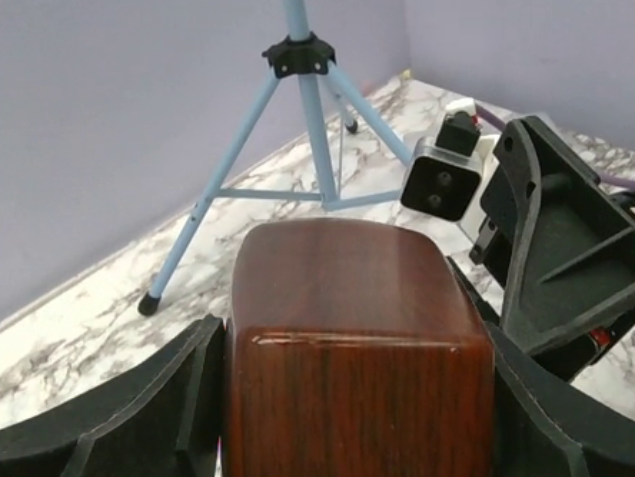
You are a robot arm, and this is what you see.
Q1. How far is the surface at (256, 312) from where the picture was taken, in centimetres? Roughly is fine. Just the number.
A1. 12

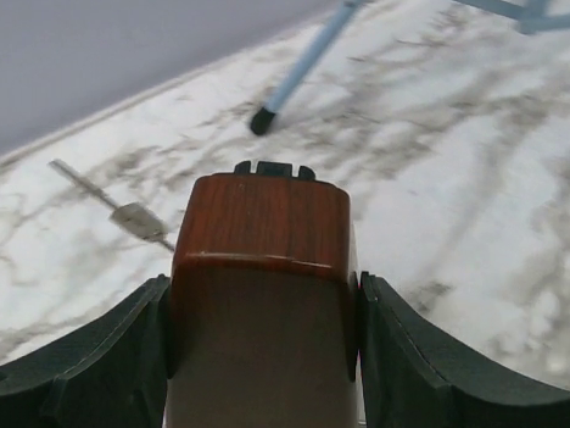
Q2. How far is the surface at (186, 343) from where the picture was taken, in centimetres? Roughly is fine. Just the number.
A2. 11

